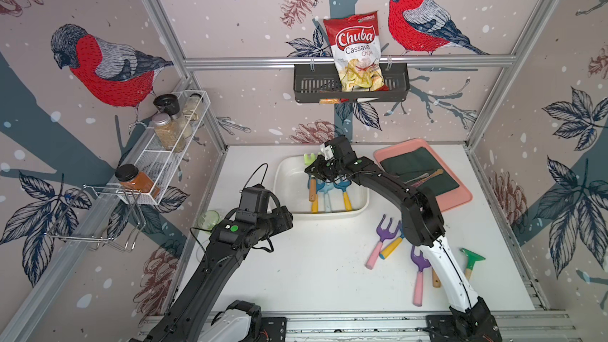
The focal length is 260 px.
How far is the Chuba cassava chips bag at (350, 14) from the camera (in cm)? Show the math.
Real span ~ 17.6 cm
Edges: (324, 18), (376, 10)
Span in pixels = sqrt((376 - 324)**2 + (18 - 10)**2) = 53 px
Distance from the camera = focal length * real span / span in pixels = 260 * 17.6 / 53 = 86.3 cm
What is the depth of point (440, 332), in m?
0.737
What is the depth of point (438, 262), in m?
0.648
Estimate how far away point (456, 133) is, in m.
1.254
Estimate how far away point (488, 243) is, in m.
0.917
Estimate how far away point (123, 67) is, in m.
0.720
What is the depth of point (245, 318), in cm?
62.4
